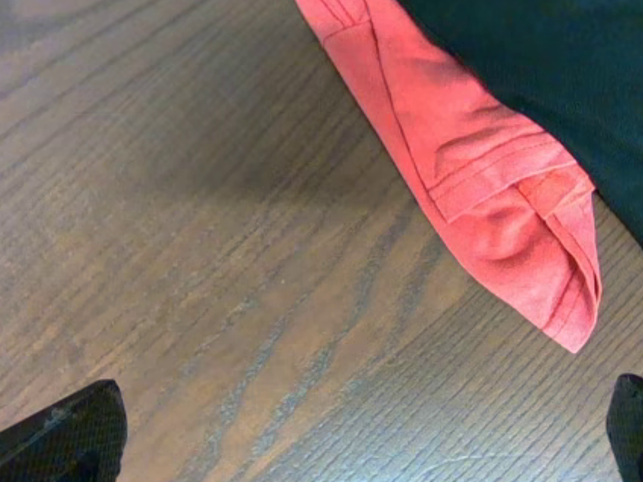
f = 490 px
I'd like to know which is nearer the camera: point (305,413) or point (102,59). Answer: Point (305,413)
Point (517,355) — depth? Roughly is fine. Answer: About 9 inches
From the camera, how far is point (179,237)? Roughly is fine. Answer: About 10 inches
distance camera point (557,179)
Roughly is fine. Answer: About 8 inches
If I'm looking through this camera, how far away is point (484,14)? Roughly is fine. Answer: About 9 inches
